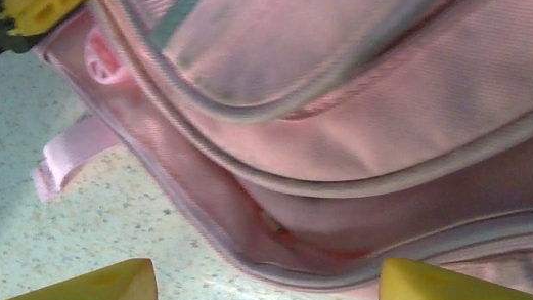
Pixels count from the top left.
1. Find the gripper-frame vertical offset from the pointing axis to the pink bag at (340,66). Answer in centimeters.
4.0 up
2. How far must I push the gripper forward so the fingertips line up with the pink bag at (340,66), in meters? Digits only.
0.035
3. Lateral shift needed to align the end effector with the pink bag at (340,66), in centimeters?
1.9 to the right
